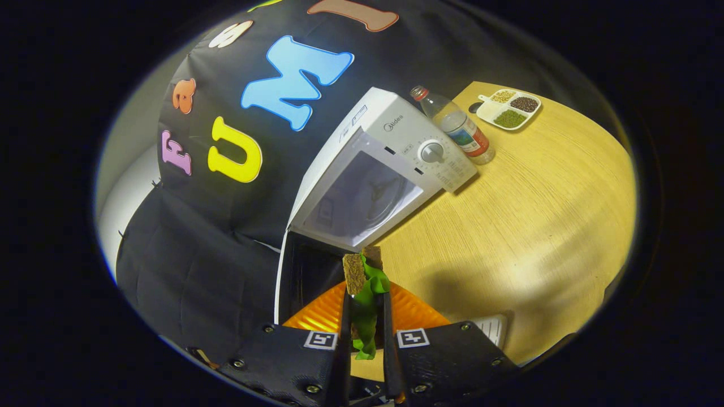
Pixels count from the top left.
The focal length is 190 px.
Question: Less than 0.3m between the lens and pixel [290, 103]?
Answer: no

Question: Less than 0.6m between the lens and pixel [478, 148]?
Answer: yes

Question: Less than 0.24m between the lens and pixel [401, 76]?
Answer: no

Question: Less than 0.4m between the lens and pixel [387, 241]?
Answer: no

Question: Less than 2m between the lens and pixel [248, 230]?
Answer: yes

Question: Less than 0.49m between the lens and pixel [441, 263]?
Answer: yes

